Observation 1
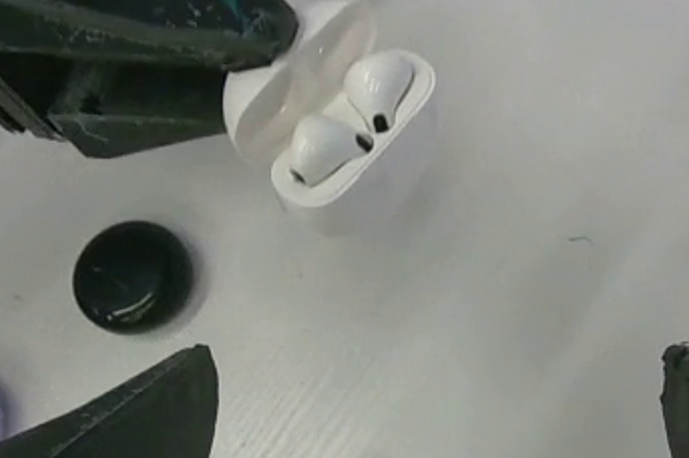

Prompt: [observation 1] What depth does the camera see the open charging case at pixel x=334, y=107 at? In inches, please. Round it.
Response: 7 inches or so.

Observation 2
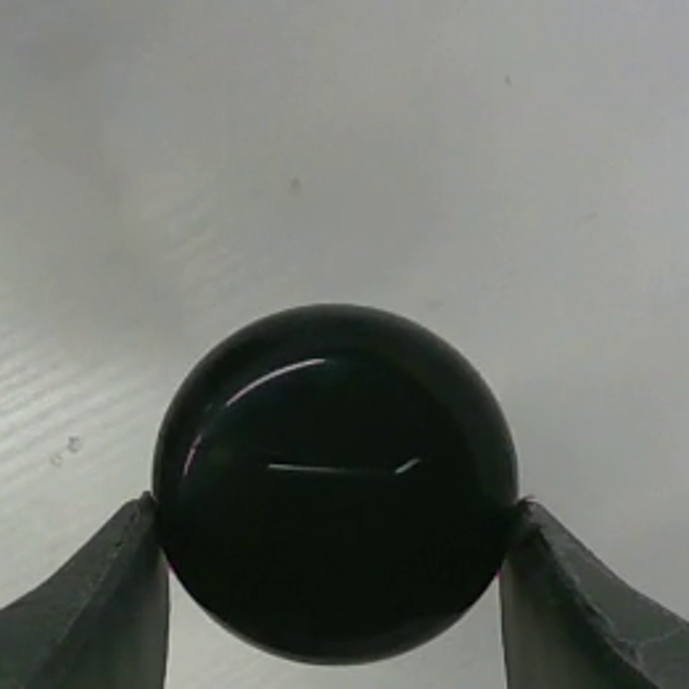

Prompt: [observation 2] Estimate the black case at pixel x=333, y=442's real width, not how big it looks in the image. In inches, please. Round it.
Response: Around 2 inches across.

